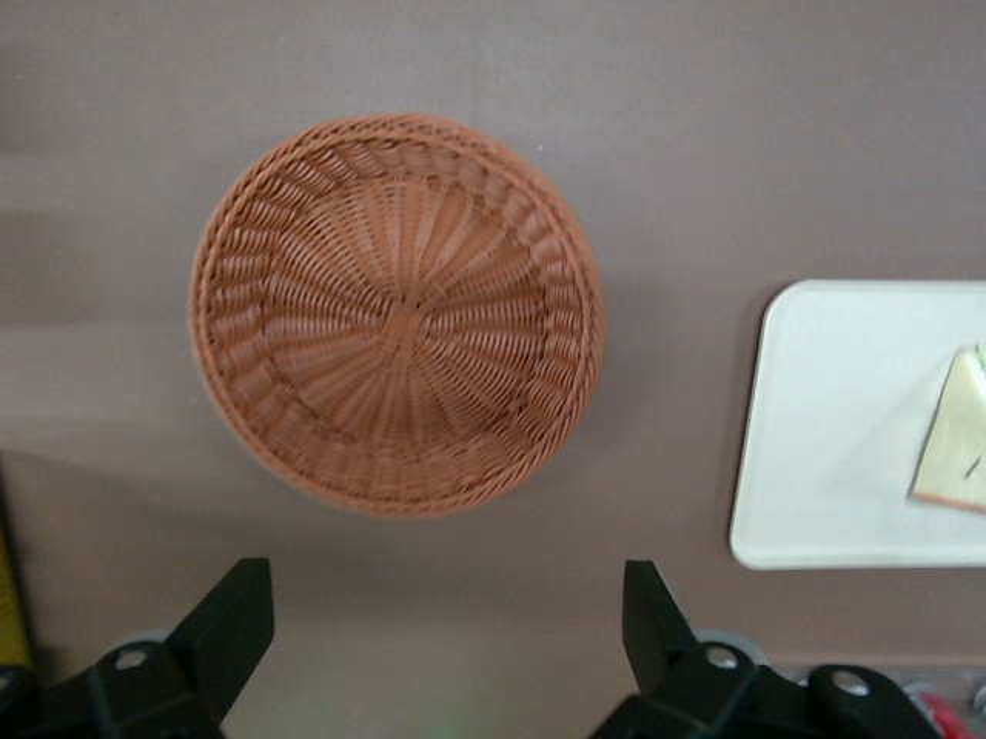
Operator: Where in the image can you see the basket?
Robot: 396,313
